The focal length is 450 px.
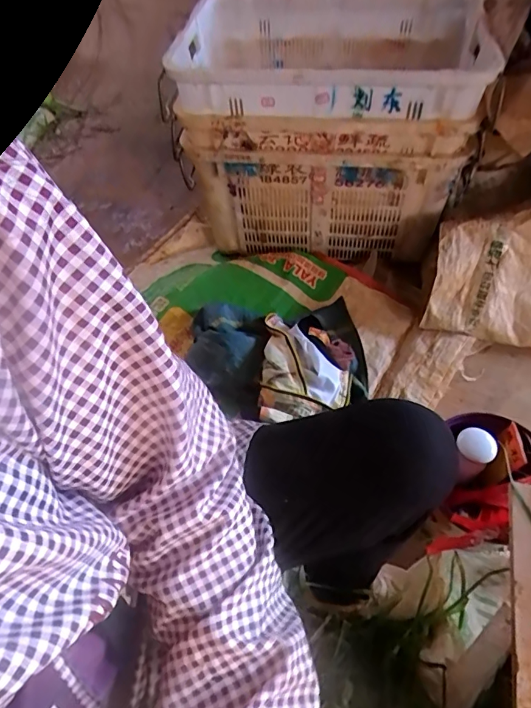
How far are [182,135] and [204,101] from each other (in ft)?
0.52

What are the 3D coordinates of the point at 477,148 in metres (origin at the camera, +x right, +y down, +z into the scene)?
(0.440, -0.427, 0.937)

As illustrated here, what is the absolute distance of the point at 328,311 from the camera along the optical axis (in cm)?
113.4

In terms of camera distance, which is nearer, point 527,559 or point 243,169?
point 527,559

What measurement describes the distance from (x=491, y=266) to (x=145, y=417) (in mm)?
1023

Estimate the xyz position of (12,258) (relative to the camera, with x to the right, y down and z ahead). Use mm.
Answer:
(-108, -41, 196)

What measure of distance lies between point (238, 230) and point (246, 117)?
33.9cm

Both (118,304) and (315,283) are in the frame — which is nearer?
(118,304)

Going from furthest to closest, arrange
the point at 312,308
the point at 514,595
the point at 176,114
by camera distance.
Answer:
the point at 312,308 → the point at 176,114 → the point at 514,595

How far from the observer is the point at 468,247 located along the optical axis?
1041mm

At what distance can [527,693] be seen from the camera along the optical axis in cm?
46.1

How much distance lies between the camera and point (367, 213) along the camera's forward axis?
113.2cm

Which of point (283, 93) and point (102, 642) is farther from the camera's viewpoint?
point (283, 93)

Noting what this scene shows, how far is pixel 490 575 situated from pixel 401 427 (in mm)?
435

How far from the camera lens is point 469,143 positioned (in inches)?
36.01

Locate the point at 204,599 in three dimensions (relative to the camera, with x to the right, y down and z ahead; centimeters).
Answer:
(-4.4, 17.6, 32.7)

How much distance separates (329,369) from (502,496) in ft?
1.28

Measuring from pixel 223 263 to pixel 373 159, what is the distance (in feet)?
1.62

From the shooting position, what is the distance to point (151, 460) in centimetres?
32.5

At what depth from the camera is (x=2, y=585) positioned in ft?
0.73

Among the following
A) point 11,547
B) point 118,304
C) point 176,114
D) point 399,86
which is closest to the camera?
point 11,547

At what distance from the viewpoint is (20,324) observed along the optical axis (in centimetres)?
21.0

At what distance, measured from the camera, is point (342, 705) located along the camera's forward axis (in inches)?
23.67
